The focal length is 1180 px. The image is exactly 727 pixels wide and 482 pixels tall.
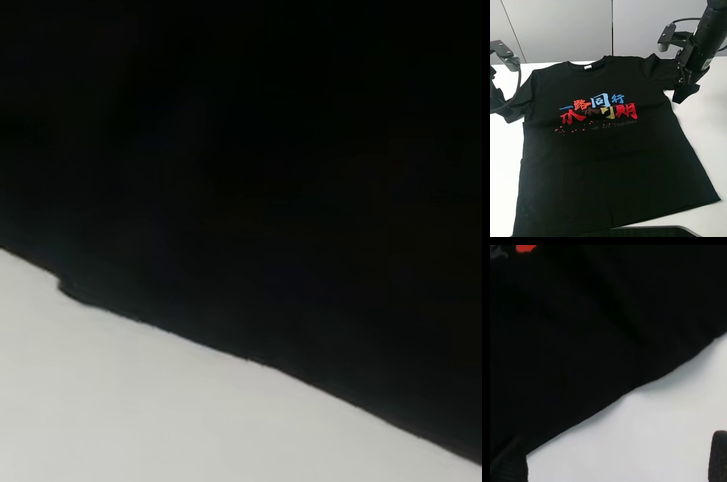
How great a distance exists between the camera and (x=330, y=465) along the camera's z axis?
0.758 ft

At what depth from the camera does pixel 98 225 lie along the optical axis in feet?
0.71

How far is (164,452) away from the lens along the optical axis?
8.89 inches

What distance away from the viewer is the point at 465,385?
228 millimetres

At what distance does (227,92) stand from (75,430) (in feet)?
0.23

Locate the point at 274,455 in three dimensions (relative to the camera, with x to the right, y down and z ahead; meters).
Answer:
(0.006, 0.041, 0.229)

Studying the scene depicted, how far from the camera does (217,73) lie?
0.22 m

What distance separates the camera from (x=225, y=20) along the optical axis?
0.22 meters

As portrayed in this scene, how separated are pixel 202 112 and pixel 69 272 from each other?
0.04 m

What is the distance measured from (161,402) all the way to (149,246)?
0.101 feet

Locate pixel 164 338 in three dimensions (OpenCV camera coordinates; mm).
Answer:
(-14, 19, 225)

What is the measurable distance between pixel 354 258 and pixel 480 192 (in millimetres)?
26

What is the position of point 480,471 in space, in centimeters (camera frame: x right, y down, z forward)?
(4.6, 4.5, 23.6)

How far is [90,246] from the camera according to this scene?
0.22 m

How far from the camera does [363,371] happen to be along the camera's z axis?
0.23m

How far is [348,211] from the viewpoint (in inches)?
8.75
